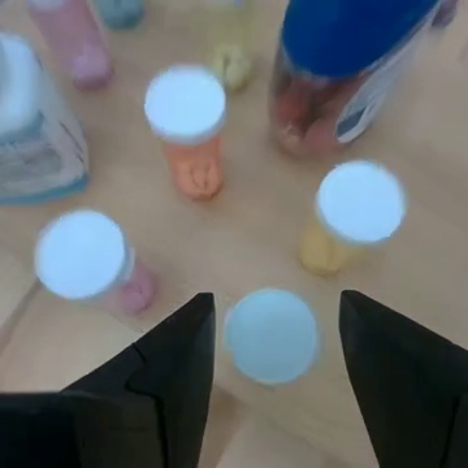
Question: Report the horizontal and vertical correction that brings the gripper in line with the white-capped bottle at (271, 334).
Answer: 0.1 centimeters to the left / 0.9 centimeters down

